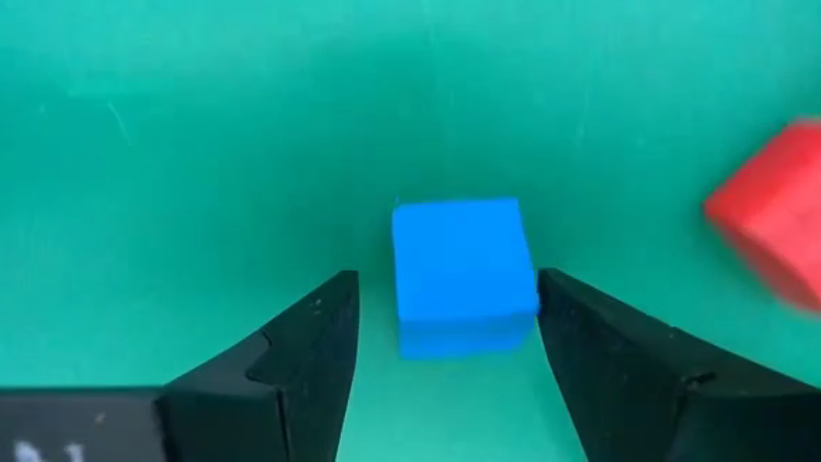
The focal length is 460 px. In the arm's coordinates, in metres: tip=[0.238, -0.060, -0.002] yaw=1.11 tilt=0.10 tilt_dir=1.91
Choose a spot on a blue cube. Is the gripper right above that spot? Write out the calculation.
Blue cube: pixel (462, 278)
Going straight down, the gripper lands at: (444, 292)
Offset right in the picture ≈ 0.001 m
Offset up in the picture ≈ 0.009 m
Picture right, in the arm's axes = (cos(yaw), sin(yaw)) = (cos(1.11), sin(1.11)) = (0.445, 0.896)
Picture up, in the arm's axes = (-sin(yaw), cos(yaw)) = (-0.896, 0.445)
Move = offset right × picture right + offset up × picture up = 0.001 × (0.445, 0.896) + 0.009 × (-0.896, 0.445) = (-0.008, 0.005) m
New position = tip + move = (0.238, -0.060) + (-0.008, 0.005) = (0.230, -0.055) m
Length of the move = √((-0.008)² + 0.005²) = 0.009 m
Lined up (within 0.02 m)? 0.009 < 0.02, so yes
